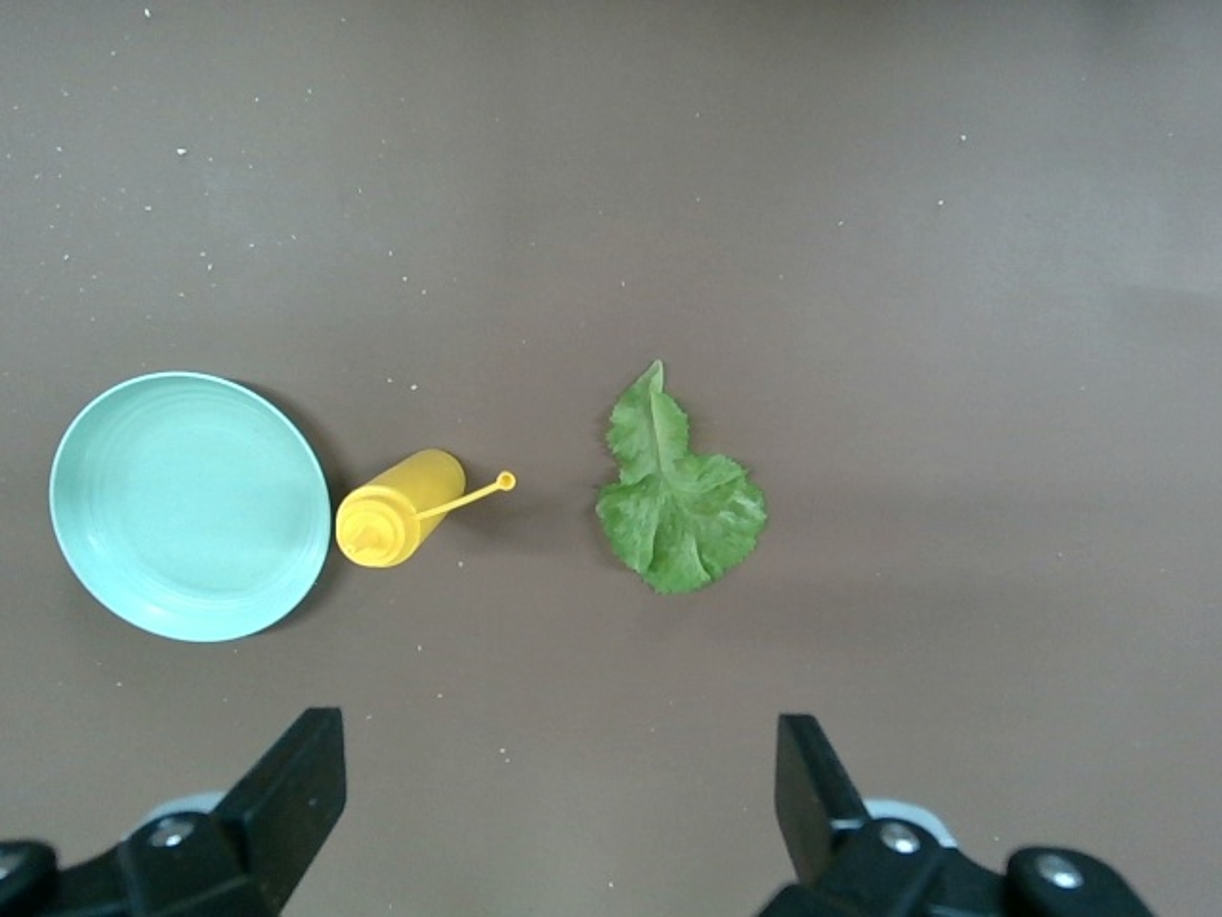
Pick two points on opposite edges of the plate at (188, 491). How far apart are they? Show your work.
Physical size ≈ 19.6 cm
Opposite edges: (189, 373), (189, 639)
Size in the image = 639 - 373 = 266 px
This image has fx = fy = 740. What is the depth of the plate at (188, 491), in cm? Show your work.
Depth = focal length × physical size / size in the image = 740 × 19.6 / 266 = 54.5 cm
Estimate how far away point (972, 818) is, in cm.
60.2
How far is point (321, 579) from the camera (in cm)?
56.1
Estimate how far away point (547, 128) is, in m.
0.508
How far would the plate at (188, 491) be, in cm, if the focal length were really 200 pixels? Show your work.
Depth = focal length × physical size / size in the image = 200 × 19.6 / 266 = 14.7 cm
